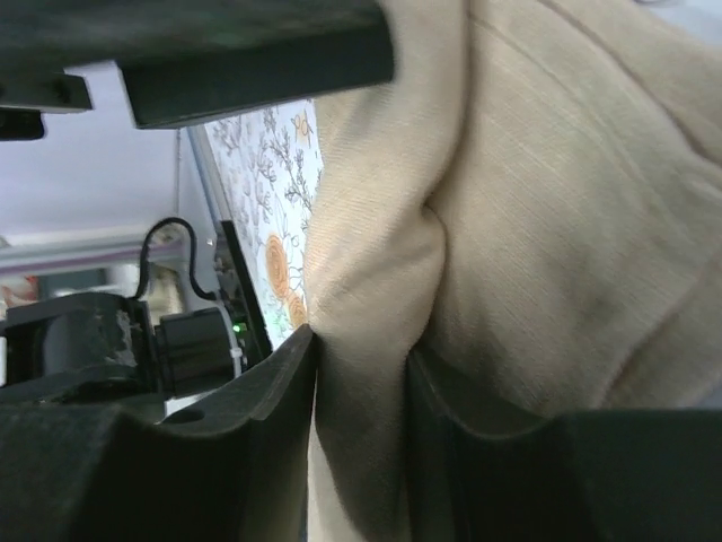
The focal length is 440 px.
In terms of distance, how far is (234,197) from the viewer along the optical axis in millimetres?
334

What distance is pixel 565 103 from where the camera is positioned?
0.089m

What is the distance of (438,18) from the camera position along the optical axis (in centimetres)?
9.9

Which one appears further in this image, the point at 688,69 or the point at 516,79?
the point at 516,79

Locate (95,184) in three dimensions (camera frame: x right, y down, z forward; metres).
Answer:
(-0.335, -0.115, 0.553)

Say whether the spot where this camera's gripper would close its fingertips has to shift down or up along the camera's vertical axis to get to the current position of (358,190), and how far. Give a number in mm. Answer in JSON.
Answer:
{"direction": "up", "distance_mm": 41}

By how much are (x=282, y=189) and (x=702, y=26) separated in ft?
0.647

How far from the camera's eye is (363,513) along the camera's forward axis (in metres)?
0.125

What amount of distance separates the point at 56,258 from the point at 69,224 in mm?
48

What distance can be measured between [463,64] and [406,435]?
3.66 inches

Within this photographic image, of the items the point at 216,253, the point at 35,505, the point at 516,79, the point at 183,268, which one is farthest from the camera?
the point at 183,268

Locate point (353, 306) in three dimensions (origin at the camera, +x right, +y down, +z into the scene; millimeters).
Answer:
(-2, 8, 116)

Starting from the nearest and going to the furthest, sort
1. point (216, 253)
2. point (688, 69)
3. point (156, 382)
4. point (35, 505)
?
1. point (35, 505)
2. point (688, 69)
3. point (156, 382)
4. point (216, 253)

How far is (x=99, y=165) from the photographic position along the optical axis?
20.94 inches

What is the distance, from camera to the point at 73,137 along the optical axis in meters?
0.488

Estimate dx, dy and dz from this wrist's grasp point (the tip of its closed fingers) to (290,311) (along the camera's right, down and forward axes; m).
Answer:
(-0.040, 0.001, 0.109)

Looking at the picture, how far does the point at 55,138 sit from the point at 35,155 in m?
0.034

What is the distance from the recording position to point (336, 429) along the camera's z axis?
0.125 m

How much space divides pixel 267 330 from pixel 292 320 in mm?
56

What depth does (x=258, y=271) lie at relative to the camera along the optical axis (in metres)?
0.304

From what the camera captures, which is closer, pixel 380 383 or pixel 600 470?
pixel 600 470

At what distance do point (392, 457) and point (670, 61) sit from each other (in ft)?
0.353

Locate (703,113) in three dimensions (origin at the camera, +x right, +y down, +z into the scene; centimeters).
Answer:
(5.4, -2.6, 6.9)

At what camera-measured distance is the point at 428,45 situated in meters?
0.099

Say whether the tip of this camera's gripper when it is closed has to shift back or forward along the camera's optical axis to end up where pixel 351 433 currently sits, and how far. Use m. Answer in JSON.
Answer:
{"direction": "back", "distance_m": 0.027}

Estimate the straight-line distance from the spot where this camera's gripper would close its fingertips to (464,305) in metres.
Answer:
0.040

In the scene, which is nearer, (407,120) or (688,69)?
(688,69)
